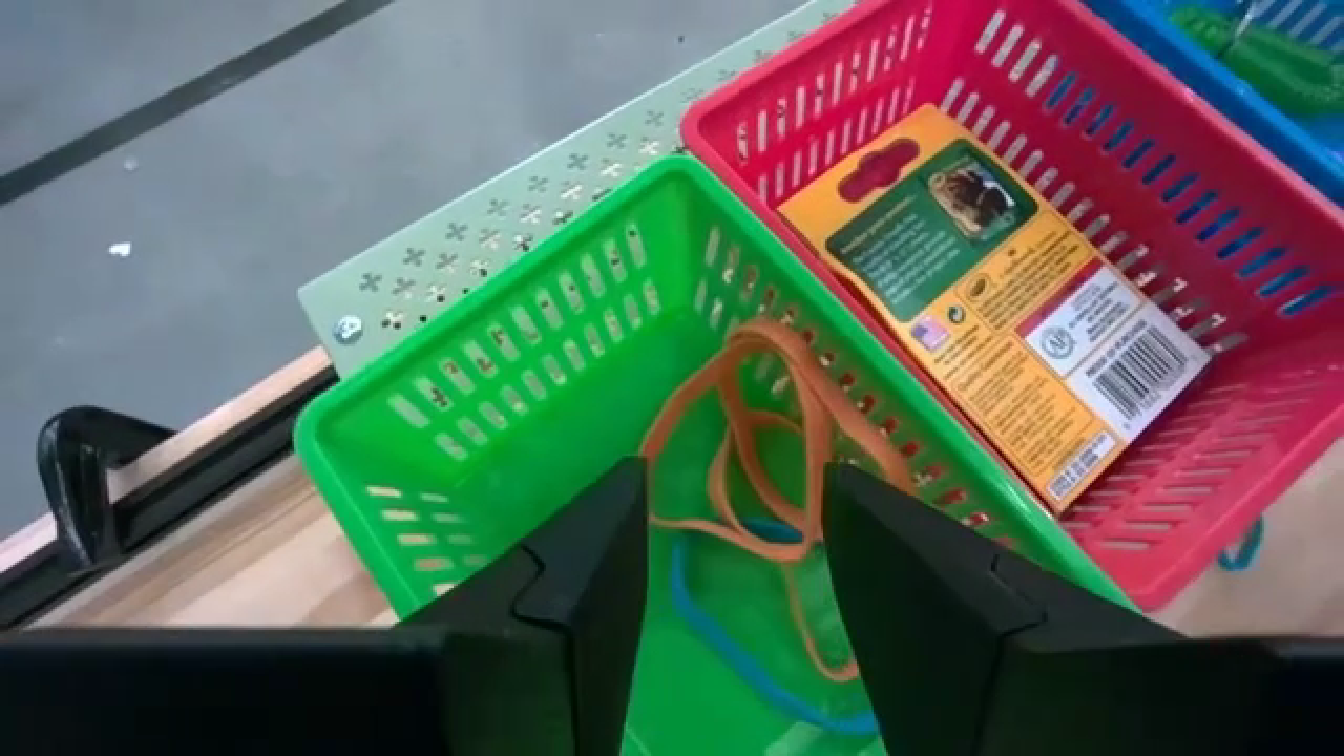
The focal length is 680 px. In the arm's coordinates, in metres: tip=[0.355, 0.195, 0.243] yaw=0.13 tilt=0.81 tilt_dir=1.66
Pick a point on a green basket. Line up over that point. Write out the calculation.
Green basket: at (454, 442)
Spot straight below the gripper: (700, 592)
Offset right in the picture ~ -0.069 m
Offset up in the picture ~ 0.037 m
Picture right, in the arm's axes = (cos(yaw), sin(yaw)) = (cos(0.13), sin(0.13)) = (0.992, 0.130)
Picture up, in the arm's axes = (-sin(yaw), cos(yaw)) = (-0.130, 0.992)
Move = offset right * picture right + offset up * picture up = -0.069 * (0.992, 0.130) + 0.037 * (-0.130, 0.992) = (-0.073, 0.028) m
Goal = tip + move = (0.355, 0.195) + (-0.073, 0.028) = (0.282, 0.223) m
Length of the move = sqrt((-0.073)**2 + 0.028**2) = 0.078 m
Already lined up (within 0.02 m)? 0.078 >= 0.02, so no
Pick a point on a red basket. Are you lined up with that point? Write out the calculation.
Red basket: at (1210, 223)
Spot straight below the gripper: (700, 592)
Offset right in the picture ~ 0.138 m
Offset up in the picture ~ 0.089 m
Picture right, in the arm's axes = (cos(yaw), sin(yaw)) = (cos(0.13), sin(0.13)) = (0.992, 0.130)
Picture up, in the arm's axes = (-sin(yaw), cos(yaw)) = (-0.130, 0.992)
Move = offset right * picture right + offset up * picture up = 0.138 * (0.992, 0.130) + 0.089 * (-0.130, 0.992) = (0.125, 0.106) m
Goal = tip + move = (0.355, 0.195) + (0.125, 0.106) = (0.480, 0.301) m
Length of the move = sqrt(0.125**2 + 0.106**2) = 0.164 m
Lined up (within 0.02 m)? 0.164 >= 0.02, so no
